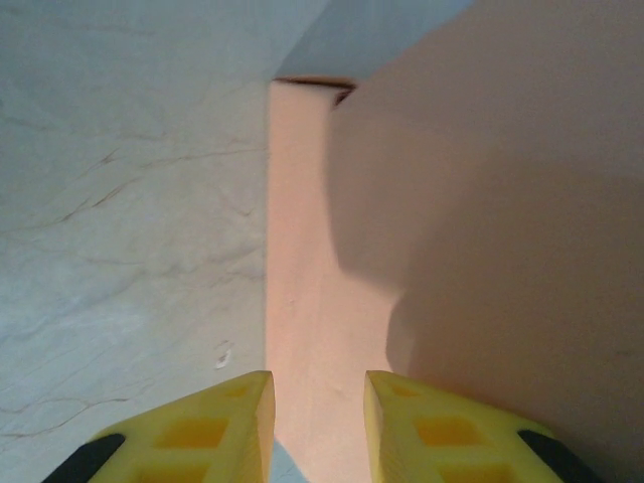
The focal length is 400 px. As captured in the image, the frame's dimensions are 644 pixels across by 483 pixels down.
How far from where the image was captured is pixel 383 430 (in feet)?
0.23

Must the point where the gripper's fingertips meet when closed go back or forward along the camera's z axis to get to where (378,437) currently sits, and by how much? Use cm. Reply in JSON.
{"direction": "back", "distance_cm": 1.8}

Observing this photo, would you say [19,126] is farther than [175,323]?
No

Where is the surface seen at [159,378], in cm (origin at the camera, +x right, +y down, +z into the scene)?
(-5.6, 4.9, 14.1)

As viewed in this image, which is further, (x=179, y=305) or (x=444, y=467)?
(x=179, y=305)

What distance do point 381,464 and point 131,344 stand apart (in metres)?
0.09

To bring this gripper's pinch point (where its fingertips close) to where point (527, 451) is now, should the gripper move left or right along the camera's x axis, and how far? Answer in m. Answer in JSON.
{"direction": "right", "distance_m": 0.030}

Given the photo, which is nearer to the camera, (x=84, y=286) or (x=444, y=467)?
(x=444, y=467)

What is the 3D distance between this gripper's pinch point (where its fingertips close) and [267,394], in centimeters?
1.6

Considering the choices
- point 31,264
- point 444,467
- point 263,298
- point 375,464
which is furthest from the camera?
point 263,298

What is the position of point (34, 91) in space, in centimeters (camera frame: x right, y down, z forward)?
(-6.5, -3.5, 9.0)

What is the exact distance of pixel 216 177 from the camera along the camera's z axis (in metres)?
0.13

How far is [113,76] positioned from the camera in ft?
0.33

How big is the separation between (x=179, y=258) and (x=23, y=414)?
0.06 metres

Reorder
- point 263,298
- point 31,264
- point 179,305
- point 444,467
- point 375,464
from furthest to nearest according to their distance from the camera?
point 263,298
point 179,305
point 31,264
point 375,464
point 444,467

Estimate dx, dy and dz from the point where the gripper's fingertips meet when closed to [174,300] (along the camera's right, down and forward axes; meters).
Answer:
(-0.049, -0.016, 0.041)

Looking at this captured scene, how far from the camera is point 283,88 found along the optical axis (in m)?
0.13

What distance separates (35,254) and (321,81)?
0.10m

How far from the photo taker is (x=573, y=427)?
66mm

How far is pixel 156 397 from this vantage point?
14.3 cm

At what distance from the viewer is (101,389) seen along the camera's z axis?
12.7 centimetres

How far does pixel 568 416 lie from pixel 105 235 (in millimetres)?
116

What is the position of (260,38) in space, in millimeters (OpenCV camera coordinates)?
(-17, -63, 121)

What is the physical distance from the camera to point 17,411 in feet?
0.37

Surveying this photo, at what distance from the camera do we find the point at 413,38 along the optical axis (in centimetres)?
16.6

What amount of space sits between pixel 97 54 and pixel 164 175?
35 millimetres
